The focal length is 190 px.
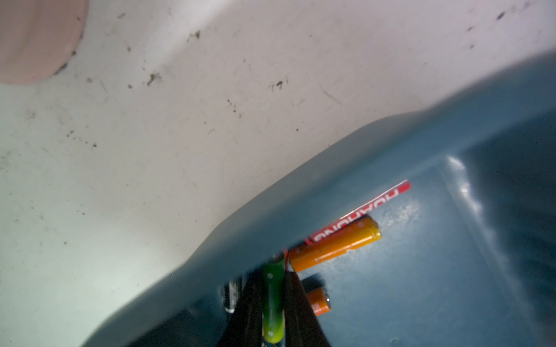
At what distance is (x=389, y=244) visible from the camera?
9.8cm

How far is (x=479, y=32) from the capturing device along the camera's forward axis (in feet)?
0.241

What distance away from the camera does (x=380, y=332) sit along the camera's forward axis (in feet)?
0.365

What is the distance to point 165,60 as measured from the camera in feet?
0.281

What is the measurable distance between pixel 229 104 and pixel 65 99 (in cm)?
8.1

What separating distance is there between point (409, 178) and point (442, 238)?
0.120 feet

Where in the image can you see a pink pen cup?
(39, 39)

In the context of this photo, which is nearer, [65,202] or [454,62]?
[454,62]

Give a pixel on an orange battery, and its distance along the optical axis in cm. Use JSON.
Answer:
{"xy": [334, 243], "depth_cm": 8.6}

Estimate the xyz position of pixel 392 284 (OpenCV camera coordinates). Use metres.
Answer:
(0.062, 0.056, 0.102)

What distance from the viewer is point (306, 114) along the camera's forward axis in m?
0.087

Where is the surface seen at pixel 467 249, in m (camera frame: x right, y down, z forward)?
(0.093, 0.036, 0.094)

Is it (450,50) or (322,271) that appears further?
(322,271)

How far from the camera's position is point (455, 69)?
0.254 ft

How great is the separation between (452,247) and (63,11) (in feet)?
0.652

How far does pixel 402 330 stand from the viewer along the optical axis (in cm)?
10.9

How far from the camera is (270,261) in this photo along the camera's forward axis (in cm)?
8.5

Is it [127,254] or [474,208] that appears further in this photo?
[127,254]

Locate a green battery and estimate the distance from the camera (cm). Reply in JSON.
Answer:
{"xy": [273, 312], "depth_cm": 8.5}

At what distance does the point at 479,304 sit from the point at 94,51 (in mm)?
219
